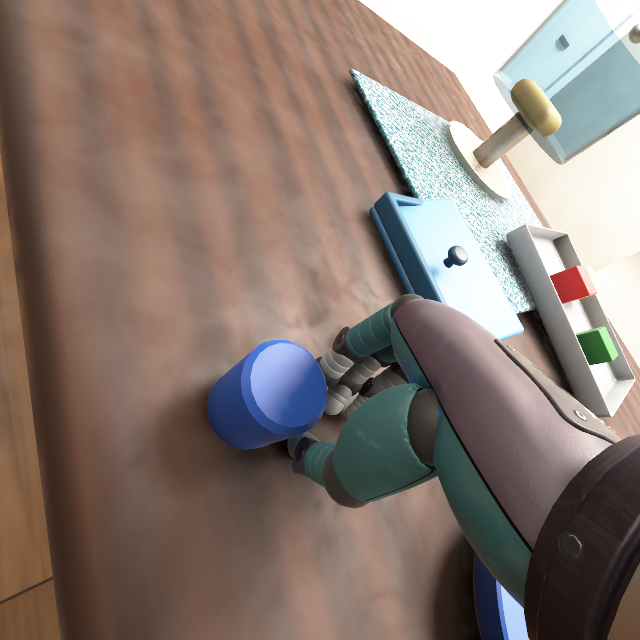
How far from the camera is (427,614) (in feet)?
0.62

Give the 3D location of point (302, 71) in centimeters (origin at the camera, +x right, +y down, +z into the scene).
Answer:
(-2.1, -29.6, 39.1)

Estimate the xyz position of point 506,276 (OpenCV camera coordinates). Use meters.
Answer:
(0.251, -0.058, 0.442)

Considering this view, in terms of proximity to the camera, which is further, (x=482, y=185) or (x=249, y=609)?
(x=482, y=185)

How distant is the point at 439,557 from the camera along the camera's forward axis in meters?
0.21

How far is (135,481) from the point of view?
0.456 feet

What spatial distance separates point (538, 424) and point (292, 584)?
0.15 metres

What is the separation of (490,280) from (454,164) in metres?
0.27

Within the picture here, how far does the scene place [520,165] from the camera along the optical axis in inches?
106.29

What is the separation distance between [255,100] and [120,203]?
193 millimetres

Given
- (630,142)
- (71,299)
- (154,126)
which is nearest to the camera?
(71,299)

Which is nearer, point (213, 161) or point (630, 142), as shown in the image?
point (213, 161)

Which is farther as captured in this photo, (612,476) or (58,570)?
(58,570)

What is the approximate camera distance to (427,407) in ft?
0.30

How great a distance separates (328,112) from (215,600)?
1.444 ft

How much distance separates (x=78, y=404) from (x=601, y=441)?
7.11 inches

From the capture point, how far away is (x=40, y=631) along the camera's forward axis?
60.0cm

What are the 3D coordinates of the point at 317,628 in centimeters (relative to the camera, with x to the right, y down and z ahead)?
(-0.1, 14.5, 15.4)

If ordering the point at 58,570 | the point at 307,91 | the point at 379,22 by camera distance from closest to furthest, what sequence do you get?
the point at 58,570 < the point at 307,91 < the point at 379,22

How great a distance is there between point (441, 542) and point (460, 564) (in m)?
0.02

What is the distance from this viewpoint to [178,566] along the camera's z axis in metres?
0.14

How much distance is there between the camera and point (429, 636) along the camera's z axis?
7.23 inches

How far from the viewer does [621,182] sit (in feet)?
7.40
